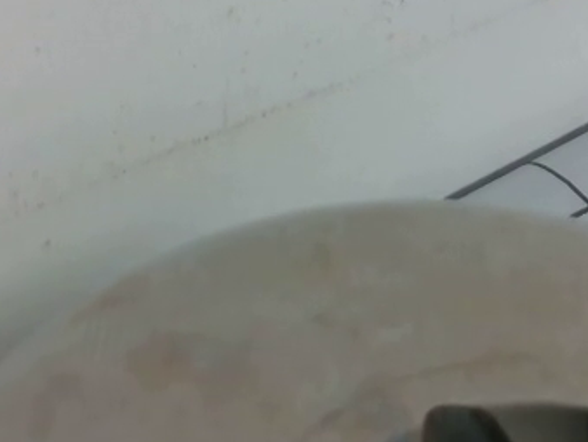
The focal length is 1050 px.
<question>Work out how far the spot at pixel (211, 25) is from the camera's viewpoint. Tell me briefly.</question>
<answer>Roughly 34.2 cm from the viewpoint.</answer>
<question>How far is the spot at pixel (554, 28) from where the picture was taken? Tell me briefly.</question>
<answer>48.9 cm.</answer>
<question>From where the camera is, is the spot at pixel (494, 164) the more distant one compared to the spot at pixel (13, 129)? Reply YES or NO.</question>
<answer>YES</answer>
<question>Estimate how far from the lens the spot at pixel (467, 42) is. Tell me briefly.</question>
<answer>45.3 cm or so.</answer>
<question>Estimate how far the spot at pixel (494, 164) lies from the spot at pixel (340, 4) in the physical scene. Tell me briefly.</question>
<answer>About 18.3 cm.</answer>
<question>Is the spot at pixel (340, 4) more distant from the camera than 19 cm? Reply YES or NO.</question>
<answer>YES</answer>
